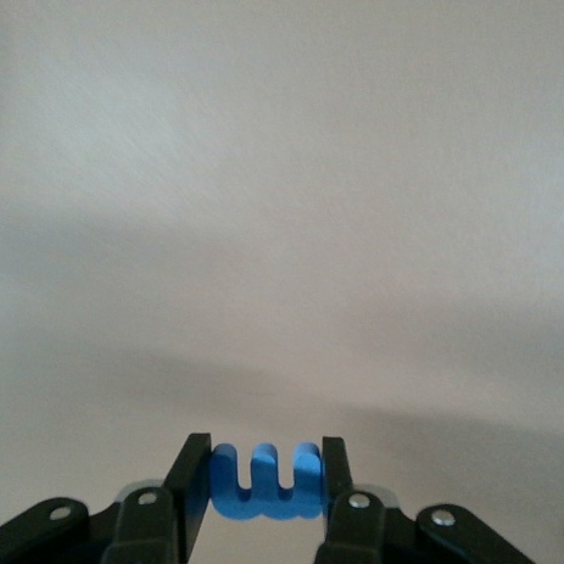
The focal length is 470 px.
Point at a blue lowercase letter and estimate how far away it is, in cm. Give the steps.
Location: (267, 482)
Endpoints: (267, 442), (269, 517)
Size in the image = sqrt((269 - 267)**2 + (517 - 442)**2) = 75 px
Actual size ~ 2.4 cm
Depth = focal length * actual size / size in the image = 470 * 2.4 / 75 = 15.0 cm
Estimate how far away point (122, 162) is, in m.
0.25
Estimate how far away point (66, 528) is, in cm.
10.4
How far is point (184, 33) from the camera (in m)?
0.24
